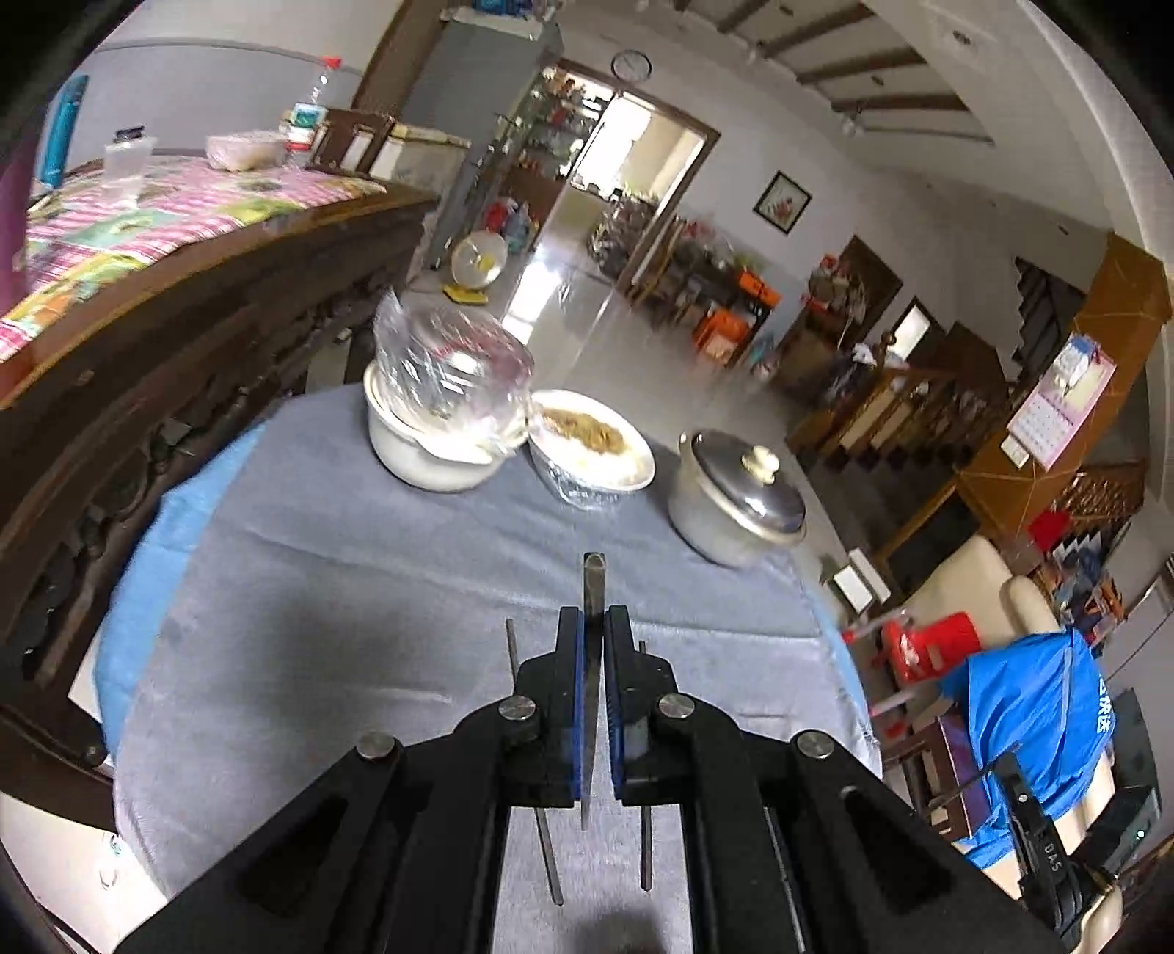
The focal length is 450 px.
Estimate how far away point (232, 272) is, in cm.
24.5
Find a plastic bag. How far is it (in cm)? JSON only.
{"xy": [454, 369], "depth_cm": 36.7}
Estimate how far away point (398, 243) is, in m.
0.615
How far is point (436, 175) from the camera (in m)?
1.582
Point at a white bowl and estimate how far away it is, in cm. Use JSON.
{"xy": [397, 445], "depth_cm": 39.8}
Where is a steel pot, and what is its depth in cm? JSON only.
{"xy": [731, 505], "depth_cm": 53.1}
